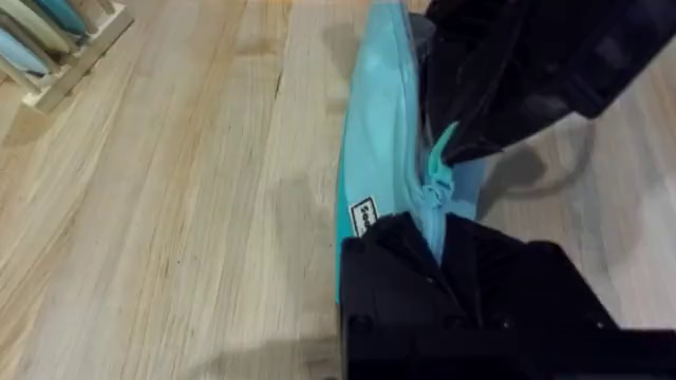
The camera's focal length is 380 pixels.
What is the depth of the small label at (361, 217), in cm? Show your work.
Physical size ≈ 1.6 cm
Edge pixels: (352, 223), (377, 210)
Size in pixels = √((377 - 352)² + (223 - 210)²) = 28 px
Depth = focal length · physical size / size in pixels = 380 · 1.6 / 28 = 21.7 cm
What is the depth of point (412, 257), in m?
0.153
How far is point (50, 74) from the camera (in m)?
0.329
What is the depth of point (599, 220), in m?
0.271
